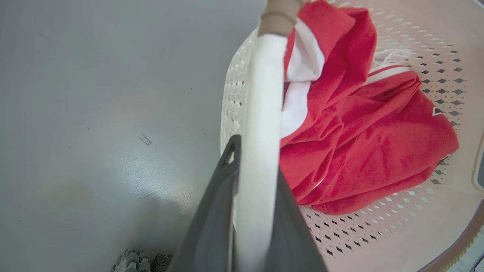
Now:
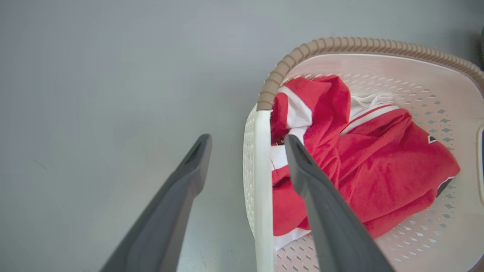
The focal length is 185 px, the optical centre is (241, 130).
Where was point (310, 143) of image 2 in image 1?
[315, 105]
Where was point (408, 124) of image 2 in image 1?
[415, 91]
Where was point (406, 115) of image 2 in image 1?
[416, 79]
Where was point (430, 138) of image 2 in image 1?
[435, 110]
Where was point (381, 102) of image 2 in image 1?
[392, 61]
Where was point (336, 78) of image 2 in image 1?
[365, 13]
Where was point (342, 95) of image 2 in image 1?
[365, 41]
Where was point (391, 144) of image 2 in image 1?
[394, 113]
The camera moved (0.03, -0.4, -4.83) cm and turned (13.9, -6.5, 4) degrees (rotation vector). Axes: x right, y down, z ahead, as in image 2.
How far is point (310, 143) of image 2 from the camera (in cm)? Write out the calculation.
Match in image 1: (315, 105)
Lens distortion: small
Corrected for the turn = (315, 105) rotated by (-13.9, 6.5, -4) degrees = (340, 144)
Shift in x = 340 - 310 = 30 px
Pixels from centre = 340 - 241 = 99 px
Depth = (focal length × move right - pixels from centre × move ahead) / shift = (185 × 0.03 - 99 × (-4.83)) / 30 = (5.55 - (-478.17)) / 30 = 483.72 / 30 = 16.1 cm
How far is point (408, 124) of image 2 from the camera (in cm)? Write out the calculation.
Match in image 1: (415, 91)
Lens distortion: too large to triangulate
Estimated depth ≈ 22.7 cm
